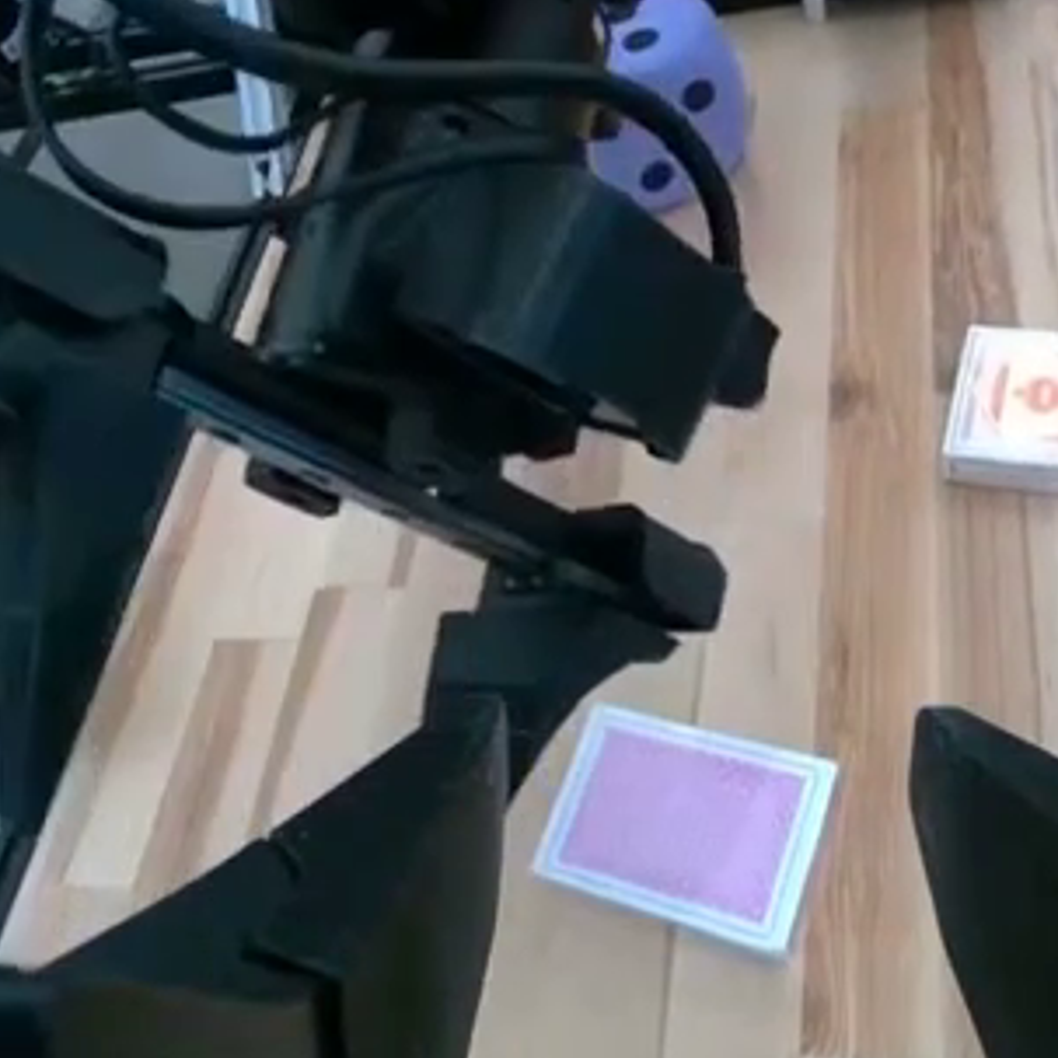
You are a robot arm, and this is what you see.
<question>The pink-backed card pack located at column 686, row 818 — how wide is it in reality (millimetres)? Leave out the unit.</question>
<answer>93</answer>
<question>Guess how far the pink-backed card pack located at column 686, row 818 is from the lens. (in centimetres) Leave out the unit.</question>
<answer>39.1</answer>
